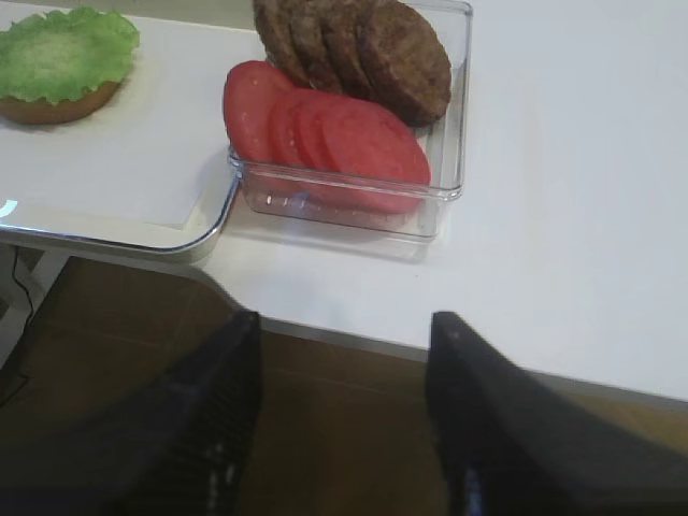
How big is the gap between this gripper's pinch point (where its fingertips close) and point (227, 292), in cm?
19.6

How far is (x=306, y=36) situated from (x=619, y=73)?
0.269m

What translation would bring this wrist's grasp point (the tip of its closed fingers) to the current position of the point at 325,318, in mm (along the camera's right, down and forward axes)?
(-12, 10, 176)

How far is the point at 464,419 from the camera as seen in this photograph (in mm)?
92

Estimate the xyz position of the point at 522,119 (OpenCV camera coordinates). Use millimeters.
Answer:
(133, -92, 399)

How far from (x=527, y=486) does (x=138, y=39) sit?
424 mm

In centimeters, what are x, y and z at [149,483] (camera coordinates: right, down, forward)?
(-2.1, 2.6, 5.6)

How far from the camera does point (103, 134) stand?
0.367 metres

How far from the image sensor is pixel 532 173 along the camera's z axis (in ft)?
1.206

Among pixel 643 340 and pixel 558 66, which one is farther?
pixel 558 66

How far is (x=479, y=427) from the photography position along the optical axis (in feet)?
0.271

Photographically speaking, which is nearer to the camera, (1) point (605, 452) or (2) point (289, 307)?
(1) point (605, 452)

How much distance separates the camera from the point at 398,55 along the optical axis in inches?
14.11

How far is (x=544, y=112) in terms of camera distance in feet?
1.331

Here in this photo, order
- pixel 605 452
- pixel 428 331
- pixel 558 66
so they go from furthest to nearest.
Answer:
pixel 558 66 > pixel 428 331 > pixel 605 452

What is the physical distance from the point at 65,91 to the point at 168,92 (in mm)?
69

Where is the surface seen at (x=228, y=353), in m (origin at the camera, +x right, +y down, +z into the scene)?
(-0.021, 0.020, 0.094)

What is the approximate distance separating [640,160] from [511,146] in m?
0.092

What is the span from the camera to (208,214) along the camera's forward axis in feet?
1.081

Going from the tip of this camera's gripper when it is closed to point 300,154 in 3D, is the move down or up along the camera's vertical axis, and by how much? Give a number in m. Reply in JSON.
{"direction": "up", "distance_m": 0.084}

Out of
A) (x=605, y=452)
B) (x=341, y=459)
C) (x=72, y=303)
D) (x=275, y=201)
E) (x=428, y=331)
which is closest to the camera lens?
(x=605, y=452)

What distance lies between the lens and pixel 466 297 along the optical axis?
30.7 cm

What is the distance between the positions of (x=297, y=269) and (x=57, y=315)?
1056 millimetres

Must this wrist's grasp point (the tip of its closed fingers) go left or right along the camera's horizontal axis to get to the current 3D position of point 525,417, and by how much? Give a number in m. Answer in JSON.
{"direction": "right", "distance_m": 0.025}

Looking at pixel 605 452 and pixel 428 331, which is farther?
pixel 428 331

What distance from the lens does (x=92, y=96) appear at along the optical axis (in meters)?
0.365

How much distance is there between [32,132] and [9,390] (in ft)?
3.041
